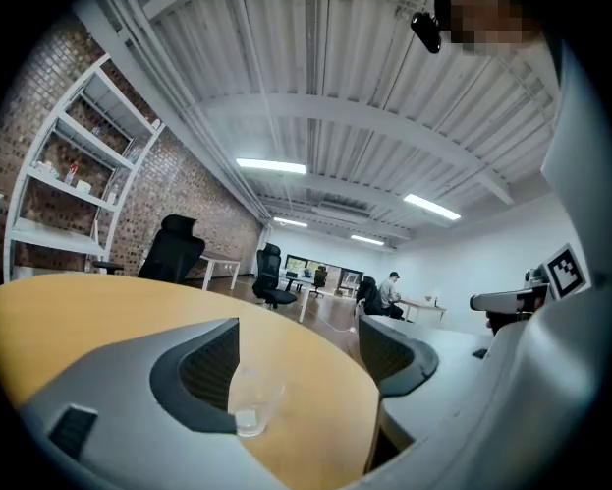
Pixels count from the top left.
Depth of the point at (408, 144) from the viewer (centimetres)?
160.2 centimetres
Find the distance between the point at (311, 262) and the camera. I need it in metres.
5.190 metres
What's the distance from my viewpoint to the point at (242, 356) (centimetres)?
30.6 centimetres
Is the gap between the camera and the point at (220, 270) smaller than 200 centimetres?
nope
